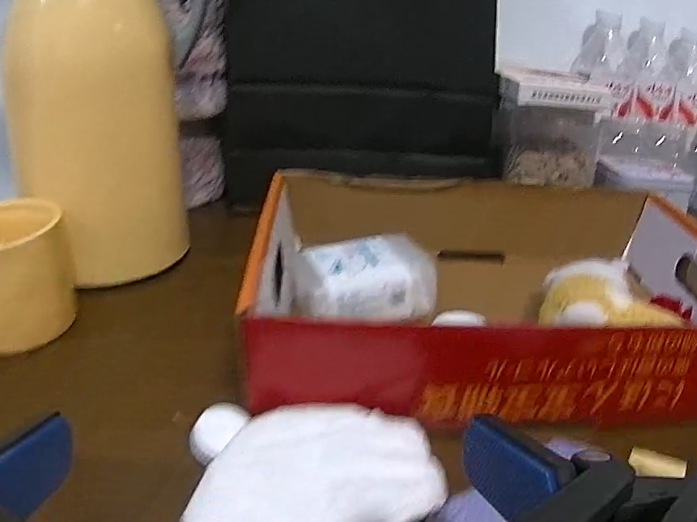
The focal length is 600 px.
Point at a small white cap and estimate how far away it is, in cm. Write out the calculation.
Location: (220, 424)
Opposite edges: (192, 453), (236, 405)
Span in pixels = sqrt((236 - 192)**2 + (453 - 405)**2) = 65 px
True span ~ 3.2 cm
Depth = focal length * true span / span in pixels = 600 * 3.2 / 65 = 29.5 cm
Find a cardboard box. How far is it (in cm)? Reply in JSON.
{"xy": [495, 237], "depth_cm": 47.0}
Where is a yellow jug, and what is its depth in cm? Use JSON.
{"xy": [90, 55], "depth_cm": 38.0}
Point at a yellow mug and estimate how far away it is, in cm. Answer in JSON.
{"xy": [5, 273], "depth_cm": 34.4}
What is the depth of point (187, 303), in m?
0.427
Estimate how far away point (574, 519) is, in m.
0.073
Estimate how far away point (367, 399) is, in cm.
28.3
